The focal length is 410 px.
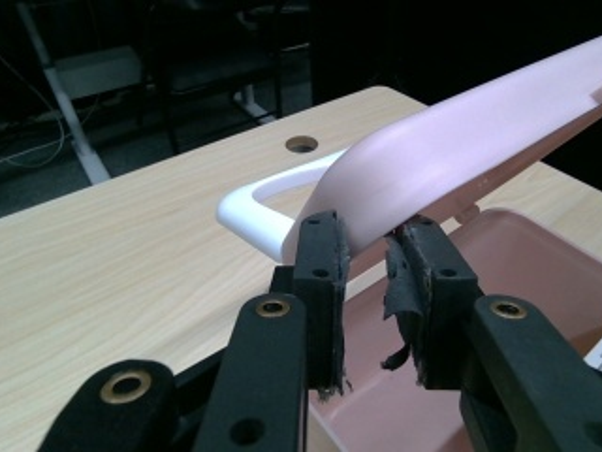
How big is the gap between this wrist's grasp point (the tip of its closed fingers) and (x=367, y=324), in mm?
183

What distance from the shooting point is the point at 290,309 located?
6.9 centimetres

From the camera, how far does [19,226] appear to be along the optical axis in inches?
19.68

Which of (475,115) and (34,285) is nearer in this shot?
(475,115)

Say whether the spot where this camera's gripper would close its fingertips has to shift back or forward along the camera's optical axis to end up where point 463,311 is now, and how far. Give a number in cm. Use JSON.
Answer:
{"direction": "back", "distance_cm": 3.9}

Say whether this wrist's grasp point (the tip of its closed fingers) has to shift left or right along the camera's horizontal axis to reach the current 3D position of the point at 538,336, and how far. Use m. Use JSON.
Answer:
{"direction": "right", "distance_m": 0.018}

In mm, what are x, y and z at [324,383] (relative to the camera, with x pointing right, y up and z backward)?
(5, -30, -78)

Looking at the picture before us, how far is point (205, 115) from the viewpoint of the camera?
2.053 metres

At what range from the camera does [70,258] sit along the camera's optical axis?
0.459 metres

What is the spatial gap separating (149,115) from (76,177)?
0.528 m

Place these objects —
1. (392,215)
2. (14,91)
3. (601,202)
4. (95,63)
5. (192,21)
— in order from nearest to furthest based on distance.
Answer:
1. (392,215)
2. (601,202)
3. (192,21)
4. (95,63)
5. (14,91)

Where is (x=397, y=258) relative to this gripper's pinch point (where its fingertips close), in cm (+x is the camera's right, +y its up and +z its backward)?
(0.3, -0.1, 2.1)

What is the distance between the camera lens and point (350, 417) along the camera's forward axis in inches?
12.36

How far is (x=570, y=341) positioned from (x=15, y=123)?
90.52 inches

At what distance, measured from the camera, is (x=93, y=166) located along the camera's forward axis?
1.691 meters

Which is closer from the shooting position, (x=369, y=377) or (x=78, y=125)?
(x=369, y=377)

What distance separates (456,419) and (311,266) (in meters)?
0.298

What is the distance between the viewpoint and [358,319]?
268mm

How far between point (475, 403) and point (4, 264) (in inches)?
20.46

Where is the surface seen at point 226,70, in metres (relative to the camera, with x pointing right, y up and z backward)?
(-0.243, 0.515, -1.368)

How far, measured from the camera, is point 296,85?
7.559 ft

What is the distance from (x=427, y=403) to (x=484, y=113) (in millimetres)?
287

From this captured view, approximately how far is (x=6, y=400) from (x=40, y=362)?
3.4 centimetres

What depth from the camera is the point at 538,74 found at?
114mm

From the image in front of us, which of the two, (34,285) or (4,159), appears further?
(4,159)

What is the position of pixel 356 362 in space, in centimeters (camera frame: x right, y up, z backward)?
(4.3, -10.5, -31.1)

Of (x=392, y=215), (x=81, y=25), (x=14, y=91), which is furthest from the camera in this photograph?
(x=14, y=91)
